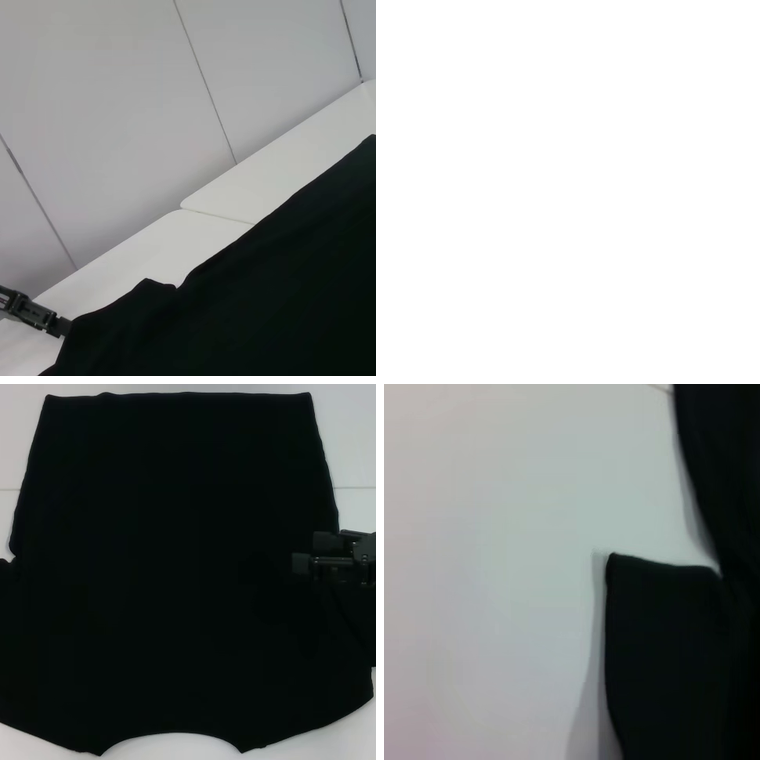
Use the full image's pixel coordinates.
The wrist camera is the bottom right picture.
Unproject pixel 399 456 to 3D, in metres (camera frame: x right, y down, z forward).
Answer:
(-0.087, -0.059, 0.244)

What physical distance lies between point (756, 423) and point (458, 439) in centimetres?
23.7

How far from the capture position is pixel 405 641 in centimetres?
20.3

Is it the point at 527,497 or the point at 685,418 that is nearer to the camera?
the point at 527,497

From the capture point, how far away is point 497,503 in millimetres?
255

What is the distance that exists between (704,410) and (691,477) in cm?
6.9

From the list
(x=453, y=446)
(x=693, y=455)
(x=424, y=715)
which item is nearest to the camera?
(x=424, y=715)

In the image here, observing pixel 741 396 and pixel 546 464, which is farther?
pixel 741 396

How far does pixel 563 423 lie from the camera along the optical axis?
0.305m

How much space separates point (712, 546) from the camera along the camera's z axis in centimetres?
31.3

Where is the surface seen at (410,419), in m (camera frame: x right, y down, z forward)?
(-0.086, -0.081, 0.257)

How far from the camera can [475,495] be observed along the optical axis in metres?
0.252

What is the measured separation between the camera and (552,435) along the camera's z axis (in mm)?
296

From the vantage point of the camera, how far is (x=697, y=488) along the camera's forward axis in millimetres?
330

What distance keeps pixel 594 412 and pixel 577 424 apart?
0.067ft

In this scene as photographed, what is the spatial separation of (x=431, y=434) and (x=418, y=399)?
24 mm

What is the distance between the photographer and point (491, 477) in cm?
26.2

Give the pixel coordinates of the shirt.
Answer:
[671, 650]
